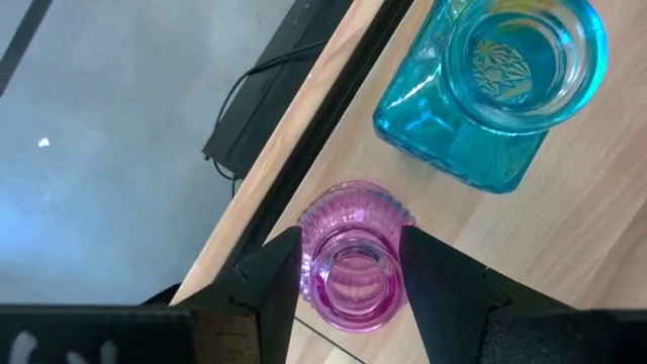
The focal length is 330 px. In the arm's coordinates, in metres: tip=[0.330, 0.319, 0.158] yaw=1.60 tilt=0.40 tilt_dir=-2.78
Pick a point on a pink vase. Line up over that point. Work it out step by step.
Pink vase: pixel (351, 221)
Spot straight below the gripper: (356, 241)
Gap right in the image ≈ -0.002 m
Gap up in the image ≈ 0.006 m
Image right, in the arm's axes = (cos(yaw), sin(yaw)) = (cos(1.60), sin(1.60)) = (-0.029, 1.000)
Image up, in the arm's axes = (-sin(yaw), cos(yaw)) = (-1.000, -0.029)
Move = gap right × image right + gap up × image up = -0.002 × (-0.029, 1.000) + 0.006 × (-1.000, -0.029) = (-0.006, -0.002) m
Target = tip + move = (0.330, 0.319) + (-0.006, -0.002) = (0.324, 0.317) m
Length of the move = √((-0.006)² + (-0.002)²) = 0.006 m
Lined up before the move (within 0.02 m)? 0.006 < 0.02, so yes
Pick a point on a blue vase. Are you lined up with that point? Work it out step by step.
Blue vase: pixel (499, 75)
Spot straight below the gripper: (356, 241)
Gap right in the image ≈ 0.046 m
Gap up in the image ≈ 0.053 m
Image right, in the arm's axes = (cos(yaw), sin(yaw)) = (cos(1.60), sin(1.60)) = (-0.029, 1.000)
Image up, in the arm's axes = (-sin(yaw), cos(yaw)) = (-1.000, -0.029)
Move = gap right × image right + gap up × image up = 0.046 × (-0.029, 1.000) + 0.053 × (-1.000, -0.029) = (-0.054, 0.044) m
Target = tip + move = (0.330, 0.319) + (-0.054, 0.044) = (0.276, 0.363) m
Length of the move = √((-0.054)² + 0.044²) = 0.070 m
Lined up (within 0.02 m)? 0.070 ≥ 0.02, so no
